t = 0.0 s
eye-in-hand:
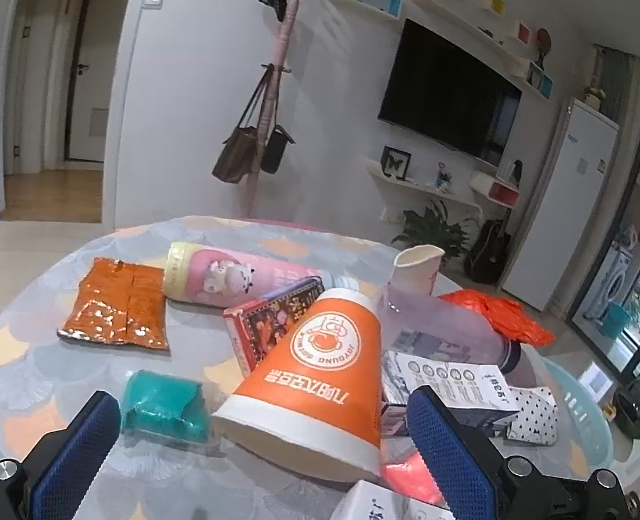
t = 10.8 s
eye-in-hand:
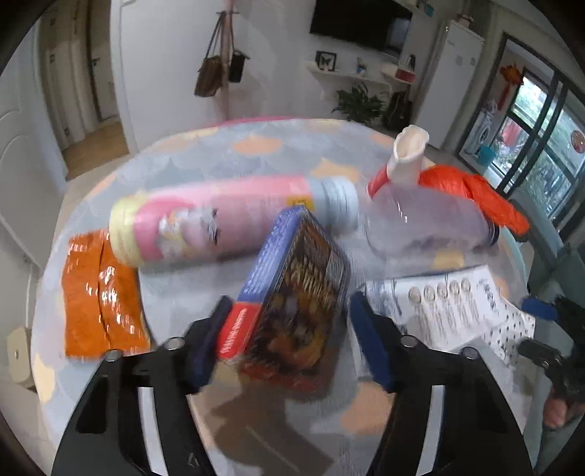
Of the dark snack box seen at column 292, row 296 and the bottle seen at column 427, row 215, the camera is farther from the bottle.
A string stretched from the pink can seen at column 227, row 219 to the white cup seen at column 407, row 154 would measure 13.3 cm.
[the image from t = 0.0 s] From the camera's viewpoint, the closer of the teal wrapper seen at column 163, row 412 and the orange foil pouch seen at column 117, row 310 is the teal wrapper.
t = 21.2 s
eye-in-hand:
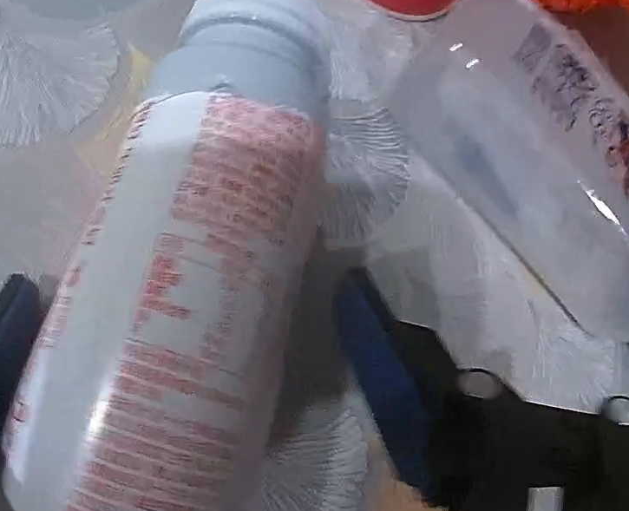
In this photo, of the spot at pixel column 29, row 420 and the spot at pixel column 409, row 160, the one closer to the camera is the spot at pixel column 29, row 420.
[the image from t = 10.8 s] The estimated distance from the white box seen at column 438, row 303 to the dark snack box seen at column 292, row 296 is 8.9 cm.
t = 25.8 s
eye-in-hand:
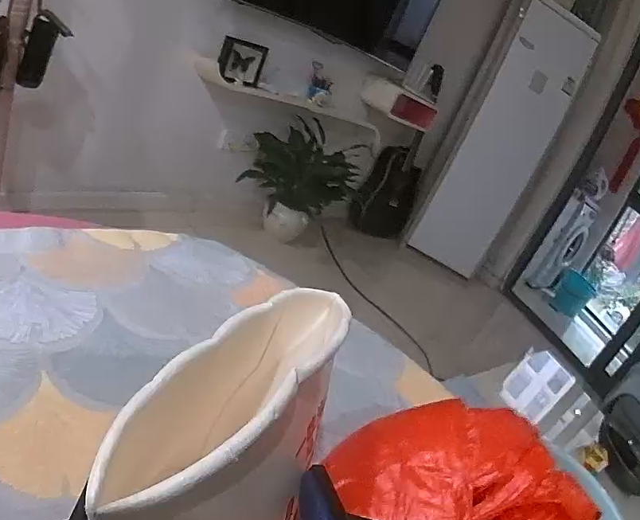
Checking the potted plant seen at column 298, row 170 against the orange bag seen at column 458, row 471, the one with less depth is the orange bag.
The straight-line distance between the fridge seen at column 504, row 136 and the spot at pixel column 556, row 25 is 73.1 cm.
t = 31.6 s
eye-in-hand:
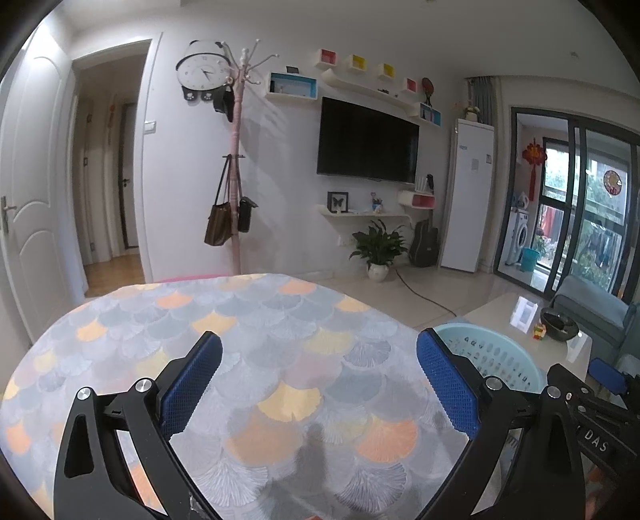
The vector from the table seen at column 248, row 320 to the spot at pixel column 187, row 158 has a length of 153.5 cm.
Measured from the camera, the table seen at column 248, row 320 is 30.3 cm away.
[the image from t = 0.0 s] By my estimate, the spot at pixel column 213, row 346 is 26.3 cm from the camera.
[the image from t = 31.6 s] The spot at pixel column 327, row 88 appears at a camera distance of 157.8 cm.
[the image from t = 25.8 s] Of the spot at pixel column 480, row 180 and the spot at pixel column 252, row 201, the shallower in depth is the spot at pixel column 252, row 201.
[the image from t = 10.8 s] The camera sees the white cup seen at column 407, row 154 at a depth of 14.2 cm.
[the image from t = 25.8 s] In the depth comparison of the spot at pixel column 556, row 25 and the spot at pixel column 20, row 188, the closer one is the spot at pixel column 20, row 188.
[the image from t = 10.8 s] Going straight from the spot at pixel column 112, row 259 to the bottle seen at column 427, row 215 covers 22.6 cm.
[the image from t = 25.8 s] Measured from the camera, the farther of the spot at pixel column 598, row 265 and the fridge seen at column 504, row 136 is the spot at pixel column 598, row 265.
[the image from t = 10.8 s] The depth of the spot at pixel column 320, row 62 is 136.6 cm.
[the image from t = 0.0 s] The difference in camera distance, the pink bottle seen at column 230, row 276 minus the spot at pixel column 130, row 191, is -133.6 cm.
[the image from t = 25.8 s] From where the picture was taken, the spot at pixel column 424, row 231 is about 278.8 cm away.
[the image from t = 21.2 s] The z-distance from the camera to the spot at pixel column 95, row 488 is 7.2 cm.
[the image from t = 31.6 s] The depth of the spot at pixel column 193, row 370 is 7.6 cm.
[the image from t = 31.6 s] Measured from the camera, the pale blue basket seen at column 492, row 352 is 41.1 cm away.
